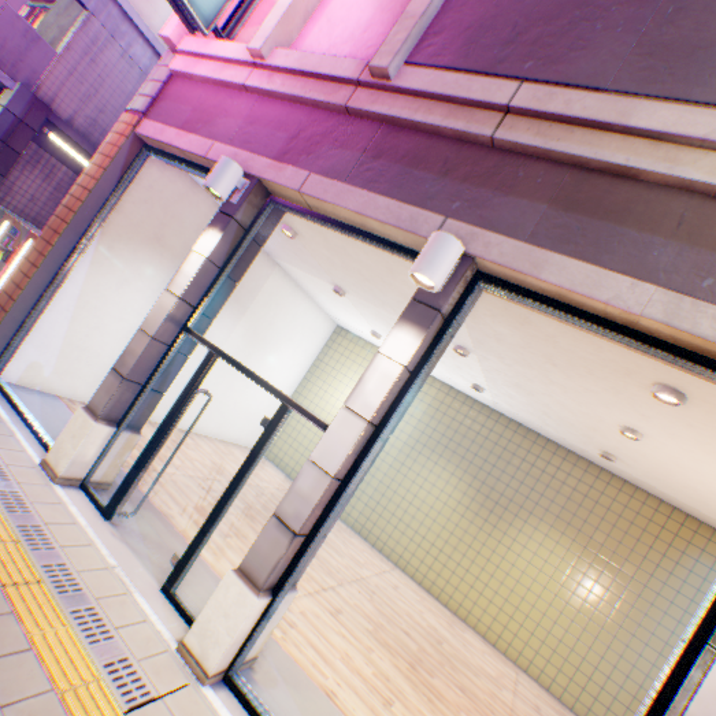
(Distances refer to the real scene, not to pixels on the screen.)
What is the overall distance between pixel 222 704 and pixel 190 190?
7381mm

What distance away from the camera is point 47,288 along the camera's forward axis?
21.3 feet

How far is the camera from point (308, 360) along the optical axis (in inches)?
503

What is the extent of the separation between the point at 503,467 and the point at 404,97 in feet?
26.6

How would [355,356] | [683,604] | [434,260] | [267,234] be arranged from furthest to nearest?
[355,356] > [683,604] > [267,234] > [434,260]

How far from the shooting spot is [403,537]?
34.1 ft

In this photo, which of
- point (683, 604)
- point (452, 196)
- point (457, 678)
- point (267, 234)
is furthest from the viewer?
point (683, 604)

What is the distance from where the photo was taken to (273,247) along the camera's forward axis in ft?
29.1

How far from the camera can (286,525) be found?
3707mm

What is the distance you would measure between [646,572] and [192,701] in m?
8.89

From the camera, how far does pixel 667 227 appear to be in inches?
134

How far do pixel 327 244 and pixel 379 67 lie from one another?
2450mm

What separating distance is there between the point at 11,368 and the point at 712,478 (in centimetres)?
1026

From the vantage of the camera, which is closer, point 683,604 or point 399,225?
point 399,225

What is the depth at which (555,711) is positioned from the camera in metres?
7.65

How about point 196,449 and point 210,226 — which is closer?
point 210,226

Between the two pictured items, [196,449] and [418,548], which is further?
[418,548]

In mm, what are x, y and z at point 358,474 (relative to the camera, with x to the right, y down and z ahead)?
(-7, 1040, 3854)

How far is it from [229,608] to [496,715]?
16.3ft

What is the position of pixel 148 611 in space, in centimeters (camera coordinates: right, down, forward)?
(-192, 232, 383)

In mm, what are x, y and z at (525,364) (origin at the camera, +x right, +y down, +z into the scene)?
(2349, 110, 6302)

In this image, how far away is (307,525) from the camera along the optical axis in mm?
3700

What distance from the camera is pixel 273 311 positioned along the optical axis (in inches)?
420
